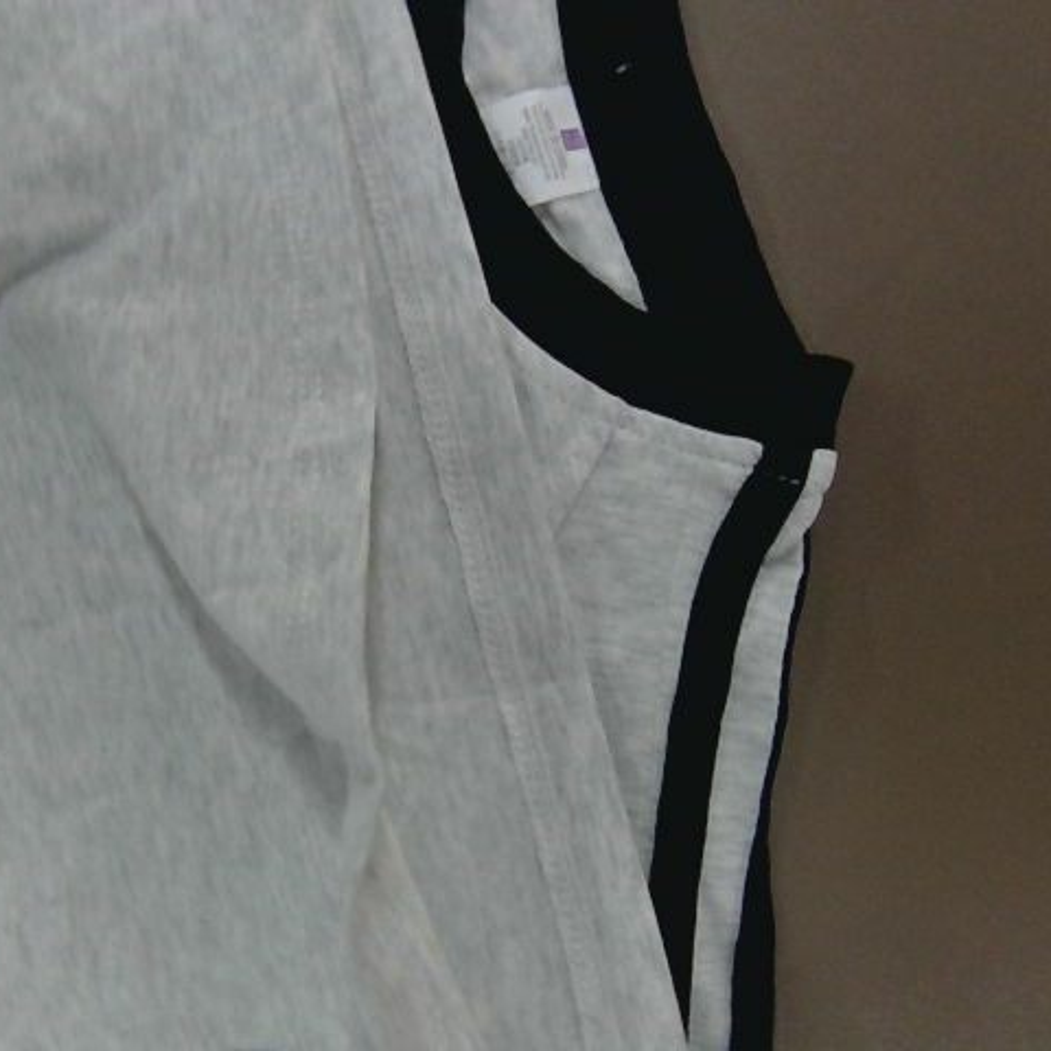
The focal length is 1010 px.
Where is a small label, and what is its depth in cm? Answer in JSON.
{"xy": [533, 125], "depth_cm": 23.5}
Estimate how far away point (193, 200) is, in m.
0.234
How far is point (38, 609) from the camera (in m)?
0.230
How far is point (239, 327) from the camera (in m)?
0.232
